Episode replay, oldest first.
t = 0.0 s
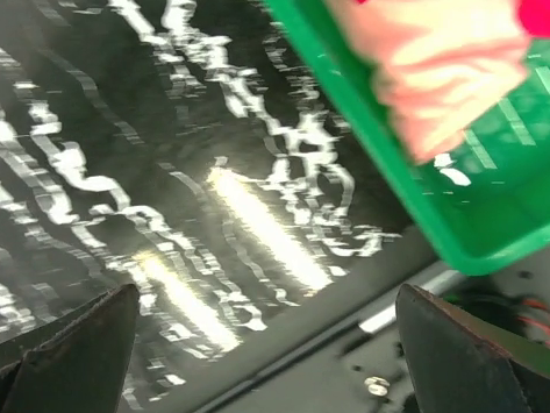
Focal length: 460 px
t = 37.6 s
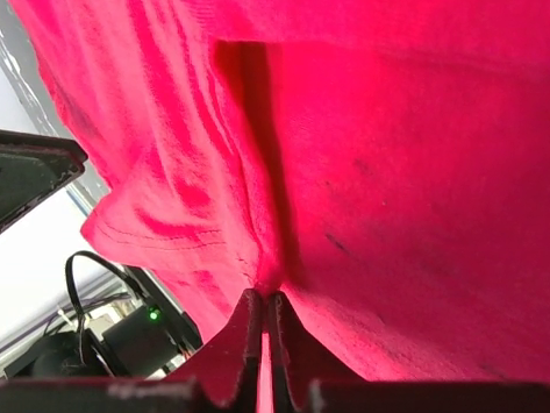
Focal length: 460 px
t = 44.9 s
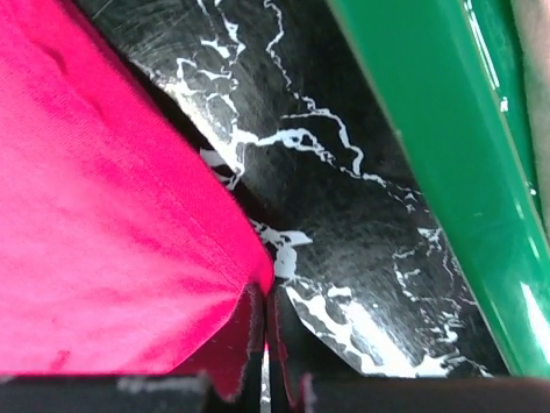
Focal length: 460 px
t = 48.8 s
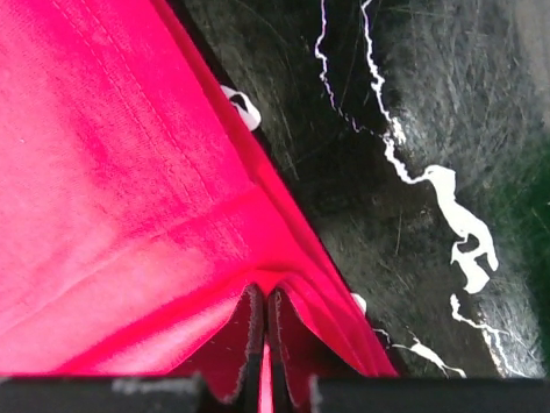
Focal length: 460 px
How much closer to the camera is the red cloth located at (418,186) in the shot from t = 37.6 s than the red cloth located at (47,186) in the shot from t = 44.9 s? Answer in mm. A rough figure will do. 60
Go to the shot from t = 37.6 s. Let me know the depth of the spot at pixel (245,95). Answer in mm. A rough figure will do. 103
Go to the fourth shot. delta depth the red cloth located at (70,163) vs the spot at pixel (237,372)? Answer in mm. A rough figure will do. 67
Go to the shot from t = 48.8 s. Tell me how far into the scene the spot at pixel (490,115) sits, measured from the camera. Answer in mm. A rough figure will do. 121
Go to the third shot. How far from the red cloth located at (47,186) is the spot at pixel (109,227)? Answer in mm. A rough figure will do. 22
